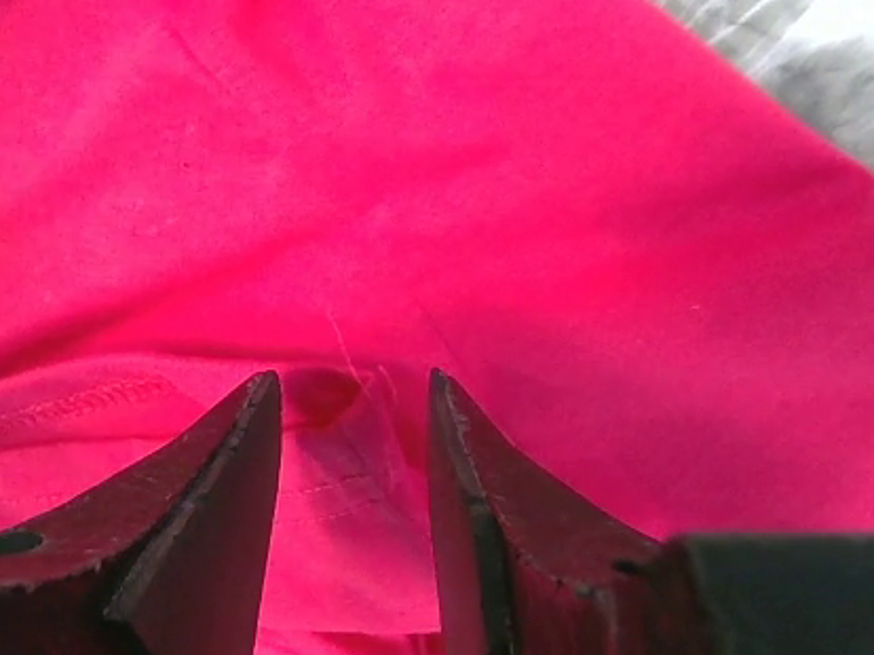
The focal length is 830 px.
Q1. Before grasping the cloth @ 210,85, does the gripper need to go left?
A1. Yep

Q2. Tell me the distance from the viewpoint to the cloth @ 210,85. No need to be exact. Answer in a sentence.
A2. I'd say 152 millimeters.

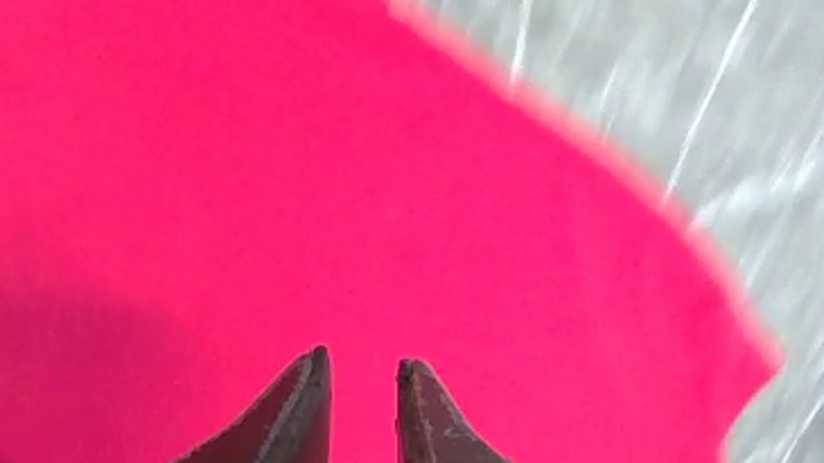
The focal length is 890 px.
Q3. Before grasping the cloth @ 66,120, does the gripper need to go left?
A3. Yep

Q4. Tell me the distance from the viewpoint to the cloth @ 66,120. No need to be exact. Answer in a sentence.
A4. I'd say 275 millimeters.

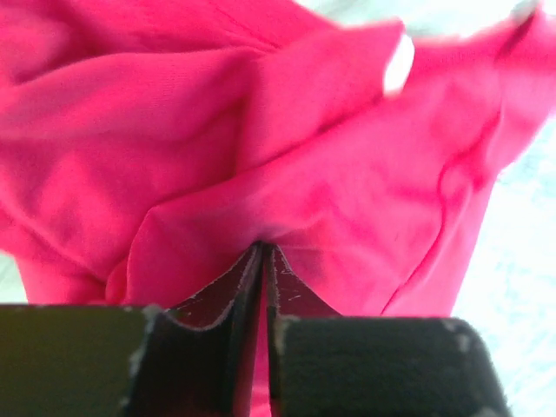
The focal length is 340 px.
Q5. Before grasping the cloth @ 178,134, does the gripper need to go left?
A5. Yep

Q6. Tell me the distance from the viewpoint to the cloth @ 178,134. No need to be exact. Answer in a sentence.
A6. I'd say 123 millimeters.

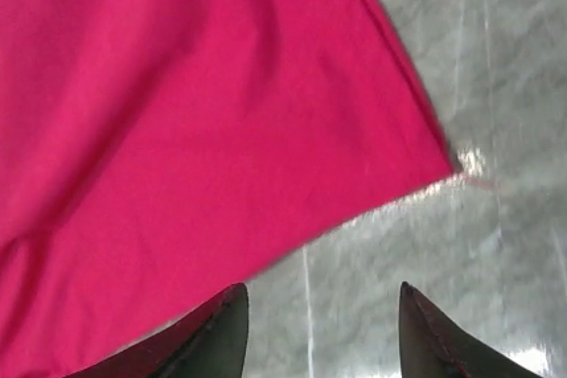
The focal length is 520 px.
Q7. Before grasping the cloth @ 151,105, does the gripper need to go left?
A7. Yep

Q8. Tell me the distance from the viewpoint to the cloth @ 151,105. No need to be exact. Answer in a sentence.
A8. I'd say 297 millimeters.

